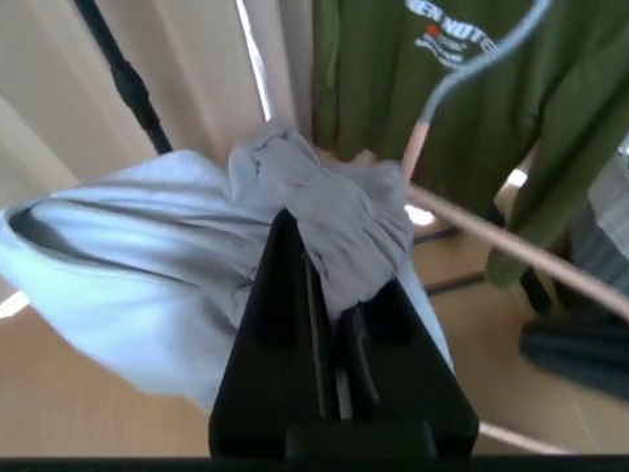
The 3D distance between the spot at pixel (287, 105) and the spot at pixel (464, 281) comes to 71.7 centimeters.
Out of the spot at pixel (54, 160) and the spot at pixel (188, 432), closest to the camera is the spot at pixel (54, 160).
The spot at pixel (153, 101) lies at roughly 74.4 centimeters from the camera.
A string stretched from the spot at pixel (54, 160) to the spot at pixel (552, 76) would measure 81.1 centimeters.
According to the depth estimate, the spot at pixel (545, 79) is 50.0 centimeters from the camera.
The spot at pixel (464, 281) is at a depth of 120.3 centimeters.
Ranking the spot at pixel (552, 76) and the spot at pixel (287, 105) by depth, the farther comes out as the spot at pixel (287, 105).
